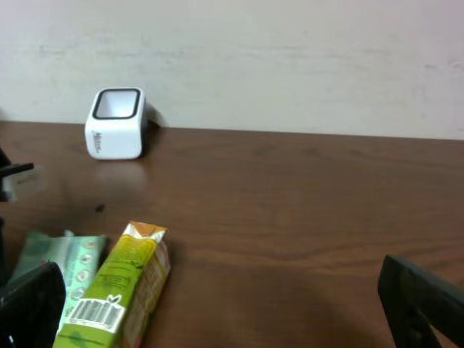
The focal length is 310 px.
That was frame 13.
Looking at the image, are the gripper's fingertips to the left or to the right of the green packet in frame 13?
right
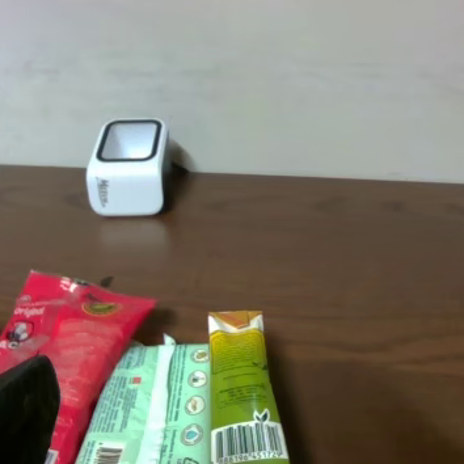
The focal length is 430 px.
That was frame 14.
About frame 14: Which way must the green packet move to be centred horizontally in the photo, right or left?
right
